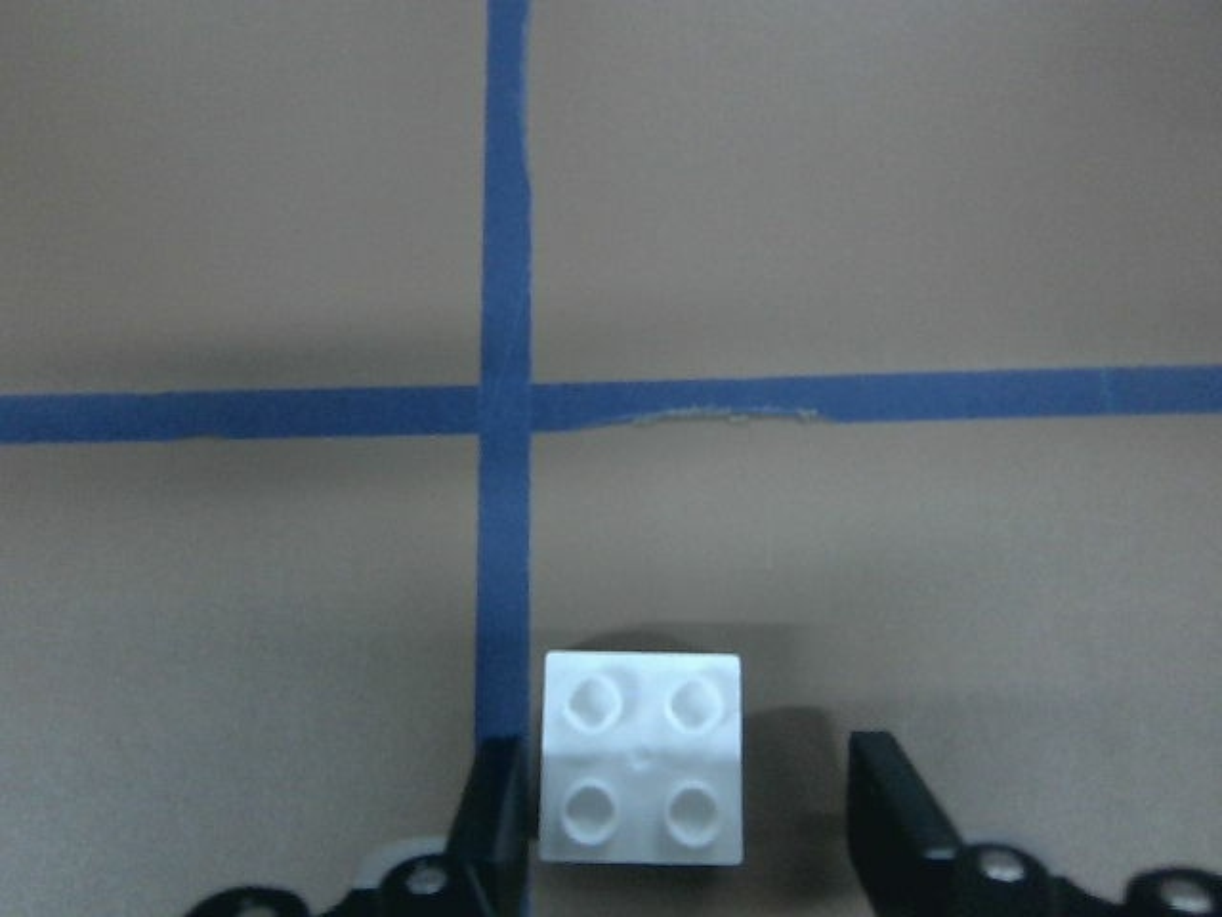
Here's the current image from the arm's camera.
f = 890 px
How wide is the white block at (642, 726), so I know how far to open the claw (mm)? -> 31 millimeters
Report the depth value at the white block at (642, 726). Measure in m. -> 0.139 meters
